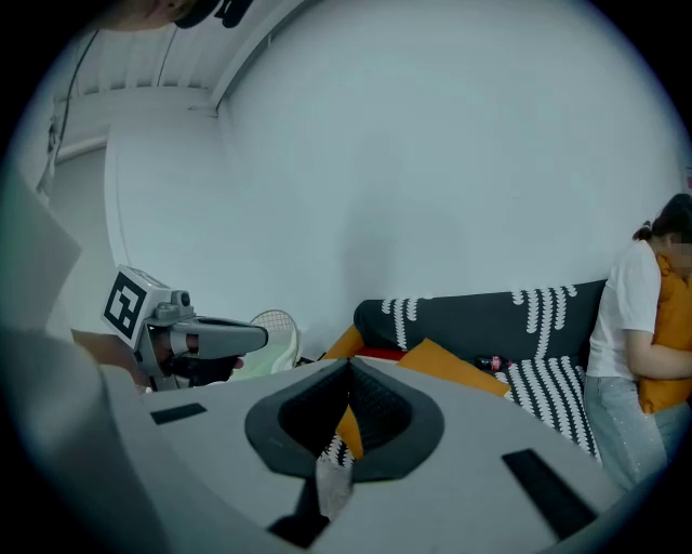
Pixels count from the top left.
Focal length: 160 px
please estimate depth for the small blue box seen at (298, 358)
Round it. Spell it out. not found
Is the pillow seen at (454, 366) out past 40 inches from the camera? no
